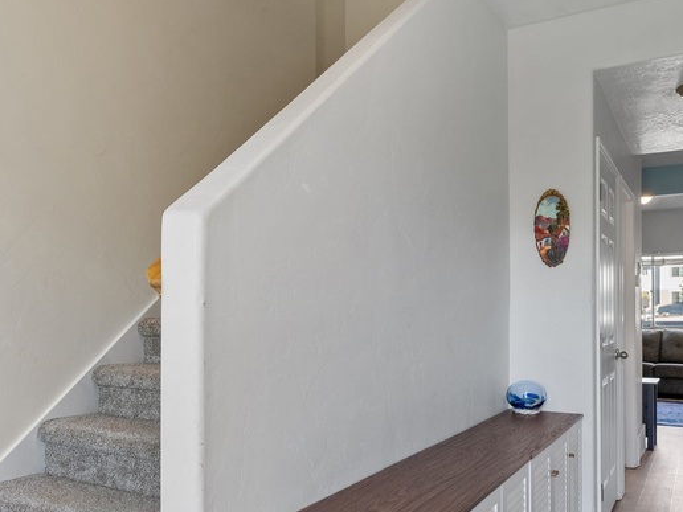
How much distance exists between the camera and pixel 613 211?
13.9 feet

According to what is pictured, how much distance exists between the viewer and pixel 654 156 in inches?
269

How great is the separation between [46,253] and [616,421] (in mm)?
3330

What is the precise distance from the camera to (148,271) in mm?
2881

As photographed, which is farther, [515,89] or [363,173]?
[515,89]

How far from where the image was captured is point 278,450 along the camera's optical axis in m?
1.64

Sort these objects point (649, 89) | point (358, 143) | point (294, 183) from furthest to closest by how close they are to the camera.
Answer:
point (649, 89), point (358, 143), point (294, 183)

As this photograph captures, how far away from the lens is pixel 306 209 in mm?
1774

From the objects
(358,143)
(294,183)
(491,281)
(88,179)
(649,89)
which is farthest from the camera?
(649,89)

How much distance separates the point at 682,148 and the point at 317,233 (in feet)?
15.0

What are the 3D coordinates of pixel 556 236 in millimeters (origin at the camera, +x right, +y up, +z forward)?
(1046, 88, 3473)

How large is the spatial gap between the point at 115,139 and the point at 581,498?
2.72m

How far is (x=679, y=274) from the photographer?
10.7 meters

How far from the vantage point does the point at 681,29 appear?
3348 mm

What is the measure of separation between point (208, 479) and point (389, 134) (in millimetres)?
1301

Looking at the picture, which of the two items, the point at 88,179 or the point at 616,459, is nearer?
the point at 88,179

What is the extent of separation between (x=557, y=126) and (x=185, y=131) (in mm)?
1819

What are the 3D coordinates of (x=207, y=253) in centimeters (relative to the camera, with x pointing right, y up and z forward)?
(-28, 0, 141)

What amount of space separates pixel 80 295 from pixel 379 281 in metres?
1.27

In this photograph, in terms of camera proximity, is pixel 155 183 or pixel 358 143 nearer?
pixel 358 143

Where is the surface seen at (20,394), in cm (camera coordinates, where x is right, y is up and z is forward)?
(-116, -50, 243)

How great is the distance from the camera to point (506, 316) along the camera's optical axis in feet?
11.6

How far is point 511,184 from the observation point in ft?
11.9
